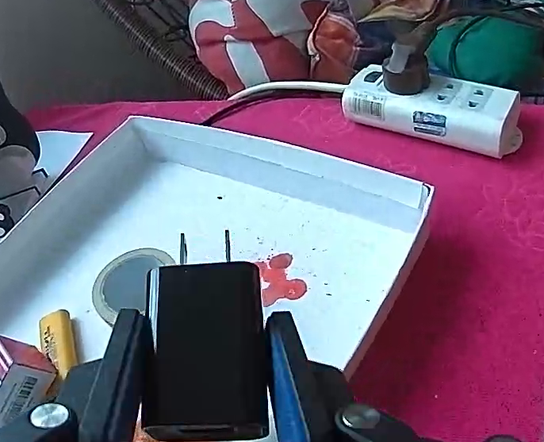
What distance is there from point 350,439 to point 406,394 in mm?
156

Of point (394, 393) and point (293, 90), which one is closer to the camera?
point (394, 393)

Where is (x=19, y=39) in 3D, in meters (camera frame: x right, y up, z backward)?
(-0.340, 0.248, -0.569)

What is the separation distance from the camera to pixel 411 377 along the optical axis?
0.225m

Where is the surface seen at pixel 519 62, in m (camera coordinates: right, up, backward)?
(0.225, 0.136, -0.381)

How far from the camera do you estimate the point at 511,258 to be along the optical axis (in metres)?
0.251

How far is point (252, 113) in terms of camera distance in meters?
0.416

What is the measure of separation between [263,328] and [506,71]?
0.370m

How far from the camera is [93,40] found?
2.242 ft

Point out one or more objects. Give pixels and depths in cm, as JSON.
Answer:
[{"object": "black charger", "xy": [206, 351], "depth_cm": 11.2}]

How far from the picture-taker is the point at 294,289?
27.8 cm

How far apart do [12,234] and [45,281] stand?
4.3cm

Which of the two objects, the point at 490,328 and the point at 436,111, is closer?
the point at 490,328

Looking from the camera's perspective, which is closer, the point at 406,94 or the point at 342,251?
the point at 342,251

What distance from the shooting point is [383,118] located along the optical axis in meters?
0.337

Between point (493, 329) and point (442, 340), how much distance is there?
0.027 meters

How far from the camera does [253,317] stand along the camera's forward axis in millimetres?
118

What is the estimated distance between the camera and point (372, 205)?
0.287 meters
